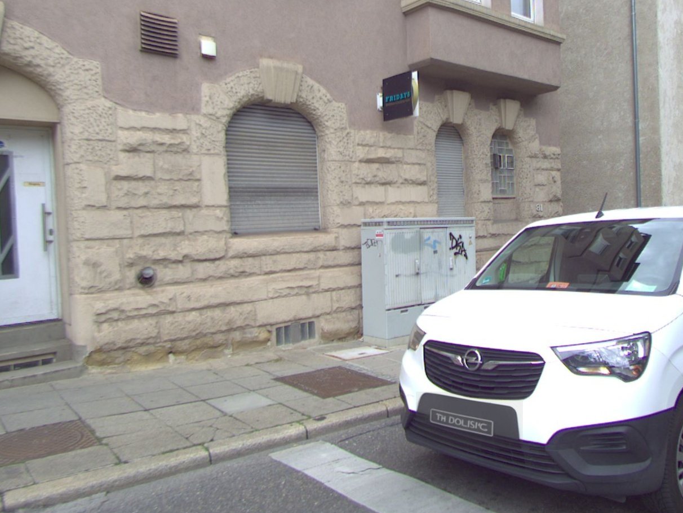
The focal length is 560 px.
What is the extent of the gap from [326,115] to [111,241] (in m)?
3.34

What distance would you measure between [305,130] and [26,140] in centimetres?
346

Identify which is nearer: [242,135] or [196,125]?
[196,125]

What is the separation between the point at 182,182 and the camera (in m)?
6.55

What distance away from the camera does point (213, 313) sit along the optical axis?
22.0ft

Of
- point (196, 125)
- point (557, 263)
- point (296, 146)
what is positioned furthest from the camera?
point (296, 146)

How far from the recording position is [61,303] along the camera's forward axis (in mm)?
6347

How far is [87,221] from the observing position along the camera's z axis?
5961mm

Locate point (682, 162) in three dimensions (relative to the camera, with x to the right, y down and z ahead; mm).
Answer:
(9472, -2506, 15132)

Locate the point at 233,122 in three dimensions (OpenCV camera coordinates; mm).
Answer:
(-1402, -1677, 7258)

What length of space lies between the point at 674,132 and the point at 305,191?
39.3ft

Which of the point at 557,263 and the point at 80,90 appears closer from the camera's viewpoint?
the point at 557,263

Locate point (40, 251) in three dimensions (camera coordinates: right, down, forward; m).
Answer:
(-3.27, -0.06, 6.21)

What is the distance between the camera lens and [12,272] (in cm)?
606

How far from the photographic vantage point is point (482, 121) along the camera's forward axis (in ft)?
32.5

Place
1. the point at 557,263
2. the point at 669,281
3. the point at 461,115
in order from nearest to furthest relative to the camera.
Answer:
the point at 669,281, the point at 557,263, the point at 461,115

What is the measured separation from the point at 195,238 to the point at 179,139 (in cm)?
112

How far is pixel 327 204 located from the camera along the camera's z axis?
8025 millimetres

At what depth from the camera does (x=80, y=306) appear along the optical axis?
19.3 ft

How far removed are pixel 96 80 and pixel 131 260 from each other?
6.16 feet

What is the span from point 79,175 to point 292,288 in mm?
2858

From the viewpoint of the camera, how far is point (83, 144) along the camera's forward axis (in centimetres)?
593

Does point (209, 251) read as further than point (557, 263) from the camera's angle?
Yes
